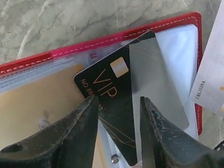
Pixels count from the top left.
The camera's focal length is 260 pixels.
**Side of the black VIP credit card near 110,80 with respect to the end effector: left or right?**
I'd say left.

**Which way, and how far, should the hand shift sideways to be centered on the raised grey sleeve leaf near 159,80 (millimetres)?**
Probably 18mm right.

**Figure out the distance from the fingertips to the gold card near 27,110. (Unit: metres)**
Distance is 0.056m.

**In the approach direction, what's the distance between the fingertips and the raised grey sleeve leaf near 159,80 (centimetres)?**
Still 2.2cm.

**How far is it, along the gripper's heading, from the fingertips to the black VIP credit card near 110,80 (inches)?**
Something like 0.4in.

